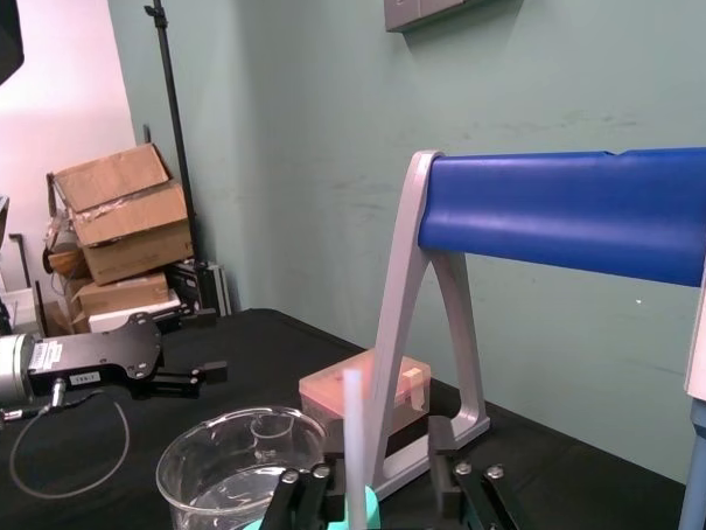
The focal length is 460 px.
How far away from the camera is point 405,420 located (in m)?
0.47

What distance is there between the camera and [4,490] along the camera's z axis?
0.42m

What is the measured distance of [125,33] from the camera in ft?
7.04

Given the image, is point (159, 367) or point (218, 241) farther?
point (218, 241)

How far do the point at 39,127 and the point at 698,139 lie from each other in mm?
2531

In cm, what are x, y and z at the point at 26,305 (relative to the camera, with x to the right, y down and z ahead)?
(-88.8, 11.0, 124.9)

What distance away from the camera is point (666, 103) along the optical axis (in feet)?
1.77

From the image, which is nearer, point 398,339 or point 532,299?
point 398,339

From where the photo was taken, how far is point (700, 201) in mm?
217

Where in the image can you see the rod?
(356, 432)

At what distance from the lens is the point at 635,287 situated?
0.61m

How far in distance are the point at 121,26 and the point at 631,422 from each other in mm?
2513

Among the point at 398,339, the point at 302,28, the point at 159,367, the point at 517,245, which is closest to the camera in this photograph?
the point at 517,245

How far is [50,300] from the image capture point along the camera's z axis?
2.28 m

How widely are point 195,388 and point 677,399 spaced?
0.61m

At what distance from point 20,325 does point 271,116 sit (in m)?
0.81

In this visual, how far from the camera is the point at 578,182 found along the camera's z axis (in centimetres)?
26.3

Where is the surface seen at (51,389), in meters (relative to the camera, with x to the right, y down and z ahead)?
(-0.242, 0.100, 0.367)
